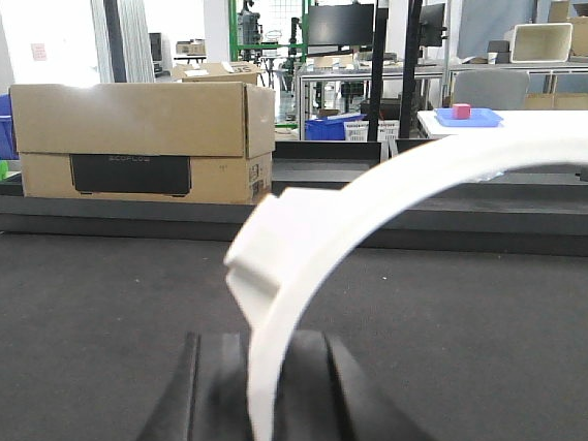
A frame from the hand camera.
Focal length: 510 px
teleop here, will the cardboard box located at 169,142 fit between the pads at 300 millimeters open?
yep
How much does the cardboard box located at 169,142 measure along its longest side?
approximately 497 millimeters
